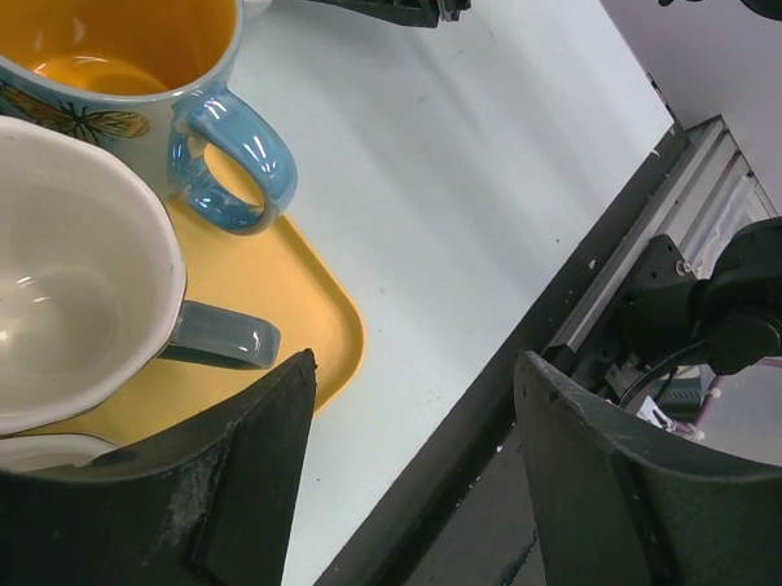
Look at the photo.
Query: If this image were split down the middle into two tiles, which tile would lack the mug seen at (122, 69), right or left?
Result: Right.
Query: As the wrist camera sees it, which direction, left or right, takes the gripper away from contact with the mug seen at (122, 69)?
Result: Right.
